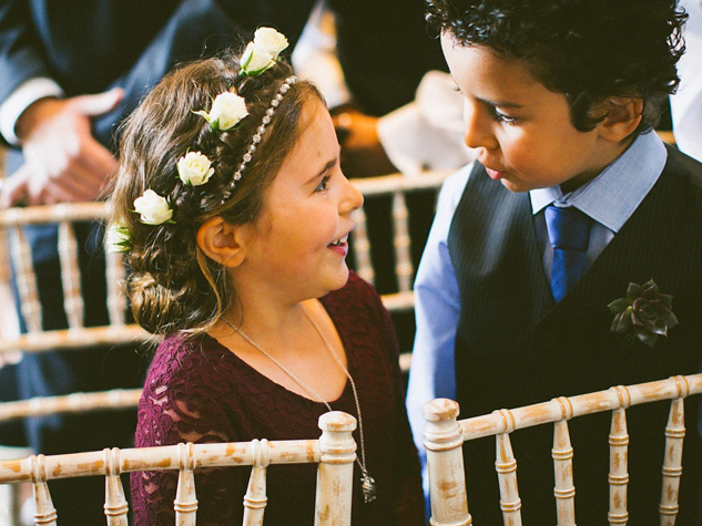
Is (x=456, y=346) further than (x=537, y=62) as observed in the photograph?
Yes

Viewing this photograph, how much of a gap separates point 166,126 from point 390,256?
1.05 m

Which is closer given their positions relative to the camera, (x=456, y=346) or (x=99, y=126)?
(x=456, y=346)

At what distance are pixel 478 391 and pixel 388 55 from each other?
3.79 ft

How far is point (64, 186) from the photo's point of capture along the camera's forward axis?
1.57 meters

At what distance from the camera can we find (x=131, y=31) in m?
1.58

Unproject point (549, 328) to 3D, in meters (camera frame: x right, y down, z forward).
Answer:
(0.27, 0.09, 1.04)

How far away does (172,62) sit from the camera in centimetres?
147

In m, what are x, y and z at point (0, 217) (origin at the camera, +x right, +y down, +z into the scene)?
(-0.67, -0.09, 1.42)

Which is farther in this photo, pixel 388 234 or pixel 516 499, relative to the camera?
pixel 388 234

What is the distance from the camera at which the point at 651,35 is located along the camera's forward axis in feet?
3.03

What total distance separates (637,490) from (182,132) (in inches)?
31.1

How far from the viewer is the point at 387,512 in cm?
114

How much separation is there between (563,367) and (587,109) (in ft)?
1.14

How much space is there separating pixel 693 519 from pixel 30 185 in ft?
4.52

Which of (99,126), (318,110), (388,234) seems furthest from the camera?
(388,234)

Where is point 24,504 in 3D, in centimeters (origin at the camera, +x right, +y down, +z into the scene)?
(-100, 74, 225)

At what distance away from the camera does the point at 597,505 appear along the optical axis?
3.53ft

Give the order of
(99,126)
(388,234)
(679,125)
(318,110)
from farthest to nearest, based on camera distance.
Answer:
(388,234), (99,126), (679,125), (318,110)

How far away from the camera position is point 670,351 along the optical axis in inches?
40.4

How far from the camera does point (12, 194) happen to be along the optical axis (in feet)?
5.35

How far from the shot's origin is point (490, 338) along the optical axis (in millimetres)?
1114

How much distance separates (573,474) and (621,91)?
520 mm
